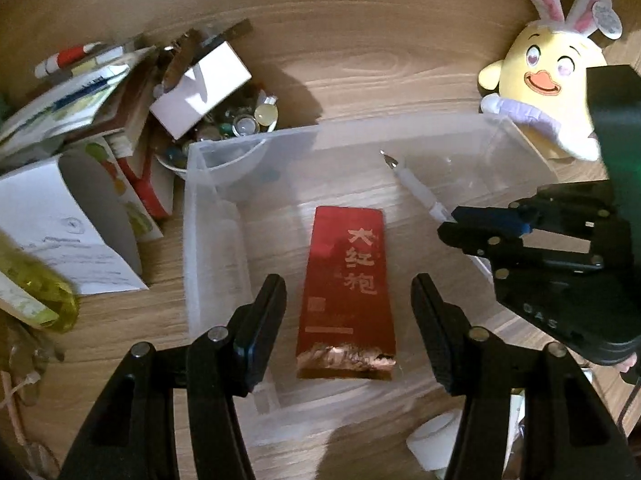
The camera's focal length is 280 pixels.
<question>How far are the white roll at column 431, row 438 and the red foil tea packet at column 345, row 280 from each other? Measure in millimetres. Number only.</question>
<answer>114</answer>
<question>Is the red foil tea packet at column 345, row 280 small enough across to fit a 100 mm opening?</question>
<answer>Yes.</answer>
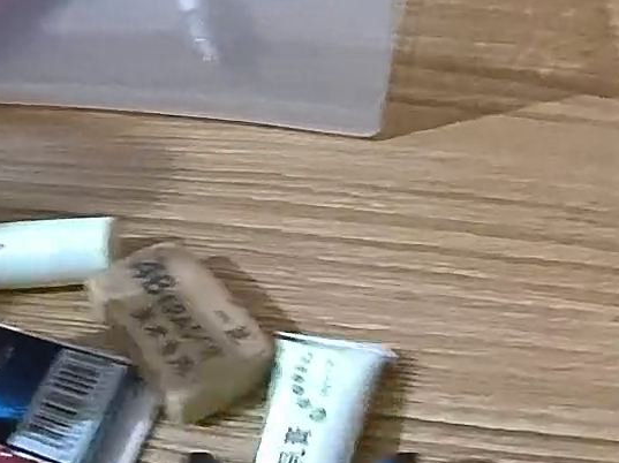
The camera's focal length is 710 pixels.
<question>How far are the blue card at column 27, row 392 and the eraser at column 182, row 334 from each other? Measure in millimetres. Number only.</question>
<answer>35</answer>
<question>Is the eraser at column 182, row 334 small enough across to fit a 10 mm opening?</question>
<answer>No.</answer>
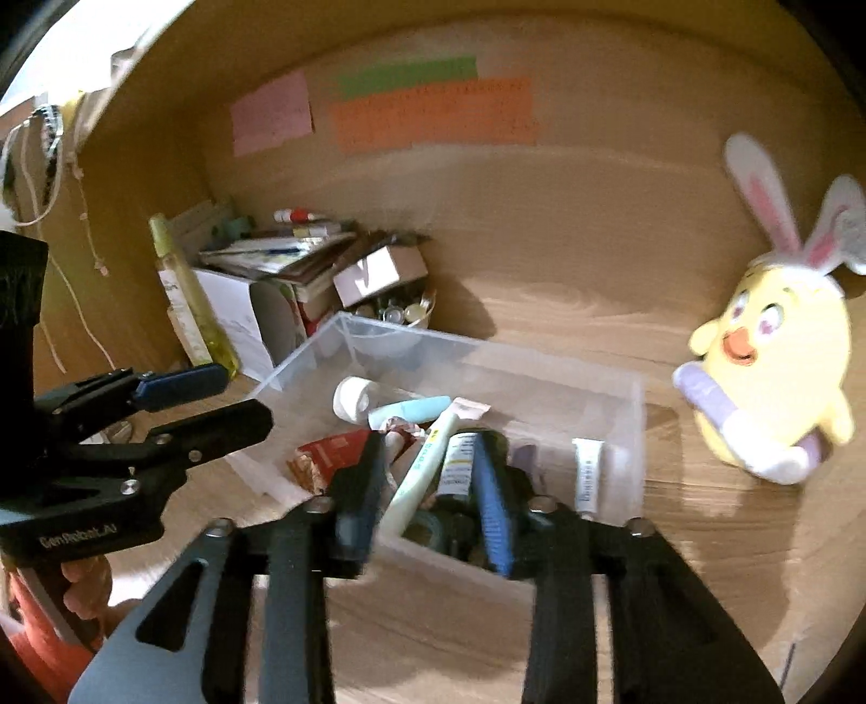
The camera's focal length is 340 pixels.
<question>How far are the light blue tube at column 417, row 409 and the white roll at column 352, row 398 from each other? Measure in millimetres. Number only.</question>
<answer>54</answer>
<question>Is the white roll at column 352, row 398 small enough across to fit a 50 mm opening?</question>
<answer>Yes.</answer>
